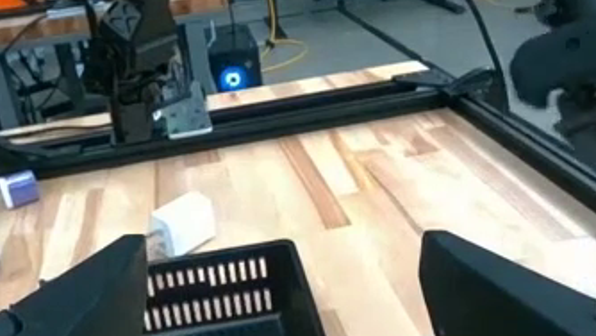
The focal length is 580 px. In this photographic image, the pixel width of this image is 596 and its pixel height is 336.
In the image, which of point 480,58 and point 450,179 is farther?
point 480,58

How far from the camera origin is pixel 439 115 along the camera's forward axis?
0.697m

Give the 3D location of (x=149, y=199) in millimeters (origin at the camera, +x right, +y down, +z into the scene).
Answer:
(-151, 31, 573)

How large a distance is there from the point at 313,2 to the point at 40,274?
4.174 meters

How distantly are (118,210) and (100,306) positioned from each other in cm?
50.5

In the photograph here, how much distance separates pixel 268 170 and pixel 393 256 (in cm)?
19.2

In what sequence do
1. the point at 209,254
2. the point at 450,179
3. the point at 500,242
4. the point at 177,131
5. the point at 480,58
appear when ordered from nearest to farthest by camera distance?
the point at 209,254 < the point at 500,242 < the point at 450,179 < the point at 177,131 < the point at 480,58

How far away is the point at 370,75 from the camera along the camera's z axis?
79.8 cm

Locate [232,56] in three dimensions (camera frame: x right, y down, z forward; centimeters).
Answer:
(-27.1, -45.7, 236.5)

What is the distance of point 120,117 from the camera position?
2.003 ft

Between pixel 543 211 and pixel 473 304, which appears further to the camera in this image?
pixel 543 211

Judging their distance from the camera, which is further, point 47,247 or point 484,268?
point 47,247

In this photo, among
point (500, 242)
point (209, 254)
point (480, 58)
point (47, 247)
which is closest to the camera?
point (209, 254)

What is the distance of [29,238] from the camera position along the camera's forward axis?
0.523 meters

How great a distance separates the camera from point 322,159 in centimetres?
62.0

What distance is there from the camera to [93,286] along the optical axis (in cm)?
7.9

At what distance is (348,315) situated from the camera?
39.9cm

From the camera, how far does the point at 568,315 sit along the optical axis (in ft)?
0.242

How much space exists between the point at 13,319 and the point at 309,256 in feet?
1.317

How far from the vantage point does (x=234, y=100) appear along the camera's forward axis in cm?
76.8

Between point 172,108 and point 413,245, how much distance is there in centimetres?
34.9

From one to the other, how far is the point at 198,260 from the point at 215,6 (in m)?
1.399

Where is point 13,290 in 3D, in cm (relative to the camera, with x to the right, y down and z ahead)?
(-23.1, 9.9, 45.0)
